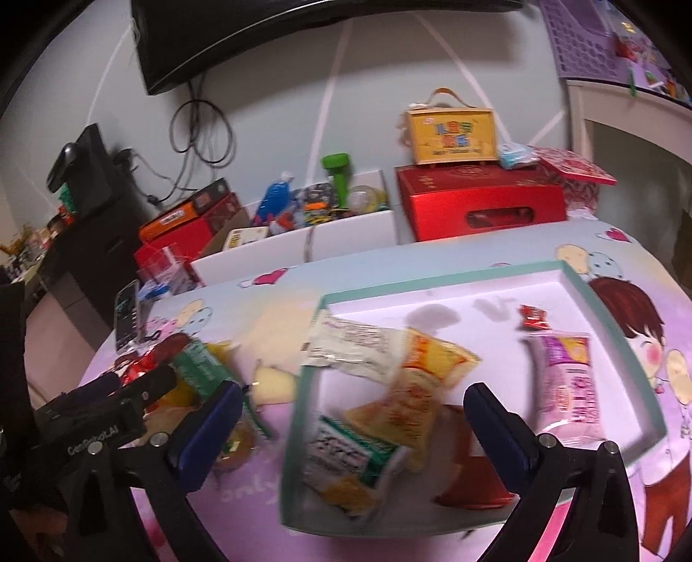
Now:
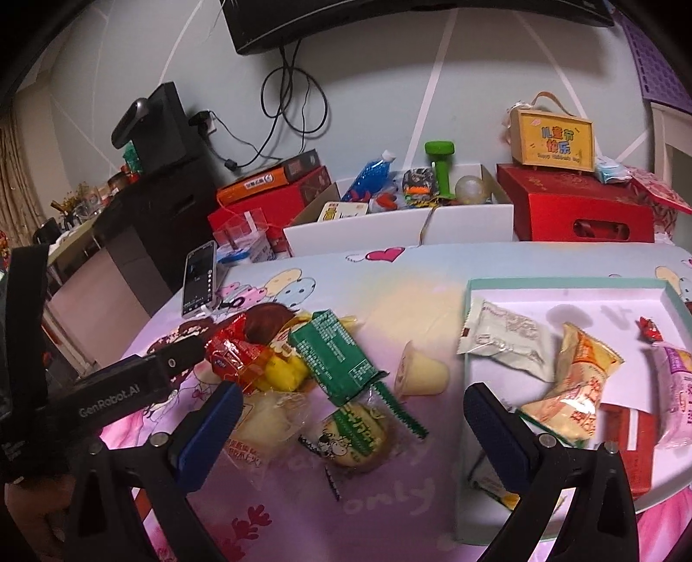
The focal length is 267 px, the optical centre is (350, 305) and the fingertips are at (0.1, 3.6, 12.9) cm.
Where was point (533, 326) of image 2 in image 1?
[376, 333]
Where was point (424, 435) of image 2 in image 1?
[277, 437]
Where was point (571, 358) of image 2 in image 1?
[401, 364]
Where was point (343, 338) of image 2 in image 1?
[210, 361]
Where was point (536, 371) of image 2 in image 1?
[374, 376]
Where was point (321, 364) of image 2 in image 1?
[196, 383]
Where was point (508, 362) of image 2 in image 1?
[347, 370]
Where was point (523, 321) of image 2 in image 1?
[365, 330]
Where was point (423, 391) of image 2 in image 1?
[275, 400]
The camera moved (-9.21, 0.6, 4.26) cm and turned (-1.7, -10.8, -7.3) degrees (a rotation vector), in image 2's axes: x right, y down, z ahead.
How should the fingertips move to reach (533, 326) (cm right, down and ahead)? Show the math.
In image 1: (376, 333)
Lens distortion: too large to triangulate
Depth by eye ≈ 19.0 cm
Right of the camera ≈ 15.8 cm
Down from the camera ≈ 1.8 cm
Offset = (right, down, depth) - fingertips = (15.8, 1.8, 19.0) - (0.1, 3.6, 12.9) = (15.7, -1.8, 6.1) cm
Would closing now pinch that exact spot? no
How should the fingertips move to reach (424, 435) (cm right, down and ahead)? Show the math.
In image 1: (277, 437)
Lens distortion: too large to triangulate
Depth by eye ≈ 16.2 cm
Right of the camera ≈ 5.1 cm
Down from the camera ≈ 8.9 cm
Offset = (right, down, depth) - fingertips = (5.1, 8.9, 16.2) - (0.1, 3.6, 12.9) = (5.0, 5.3, 3.3) cm
Would closing now pinch that exact spot? no
